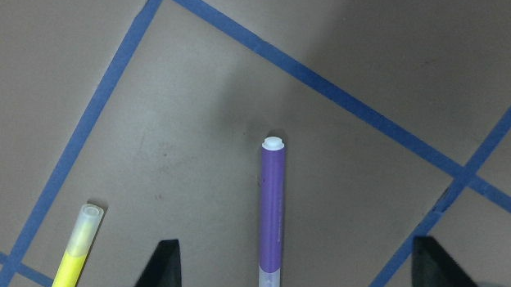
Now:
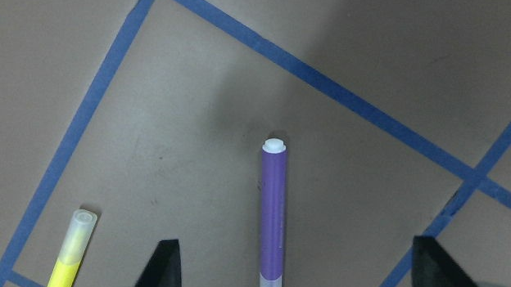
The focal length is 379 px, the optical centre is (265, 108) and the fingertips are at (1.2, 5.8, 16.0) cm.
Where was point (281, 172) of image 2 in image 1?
[280, 169]
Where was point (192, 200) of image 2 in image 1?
[194, 196]
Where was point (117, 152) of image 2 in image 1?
[123, 149]
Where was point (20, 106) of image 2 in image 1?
[33, 105]
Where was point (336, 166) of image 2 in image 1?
[333, 163]
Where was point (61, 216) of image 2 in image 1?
[69, 210]
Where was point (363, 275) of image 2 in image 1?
[358, 269]
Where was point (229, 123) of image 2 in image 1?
[230, 122]
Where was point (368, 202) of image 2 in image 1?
[363, 198]
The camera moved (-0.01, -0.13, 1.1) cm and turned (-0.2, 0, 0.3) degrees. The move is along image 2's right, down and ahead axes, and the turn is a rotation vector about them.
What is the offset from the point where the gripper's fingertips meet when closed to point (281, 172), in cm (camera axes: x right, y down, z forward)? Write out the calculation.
In image 1: (280, 169)
Lens distortion: small
Without the rotation = (280, 169) rotated by (0.2, 0, -0.3) degrees = (280, 168)
Disparity in y = 168 - 172 = -4 px, too small to triangulate
Depth ≈ 23.2 cm
Right of the camera = (x - centre x) · depth / focal length = (281 - 265) · 23.2 / 379 = 1.0 cm
Down from the camera = (y - centre y) · depth / focal length = (172 - 108) · 23.2 / 379 = 3.9 cm
Offset = (right, down, depth) - fingertips = (1.0, 3.9, 23.2) - (1.2, 5.8, 16.0) = (-0.2, -1.9, 7.2) cm
Between the fingers? no
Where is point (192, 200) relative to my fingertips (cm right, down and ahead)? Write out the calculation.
In image 1: (194, 196)
Lens distortion: small
Without the rotation = (194, 196) rotated by (0.2, 0, -0.3) degrees = (195, 195)
Disparity in y = 195 - 200 = -5 px, too small to triangulate
Depth ≈ 24.2 cm
Right of the camera = (x - centre x) · depth / focal length = (192 - 265) · 24.2 / 379 = -4.7 cm
Down from the camera = (y - centre y) · depth / focal length = (200 - 108) · 24.2 / 379 = 5.9 cm
Offset = (right, down, depth) - fingertips = (-4.7, 5.9, 24.2) - (1.2, 5.8, 16.0) = (-5.9, 0.1, 8.2) cm
Between the fingers? no
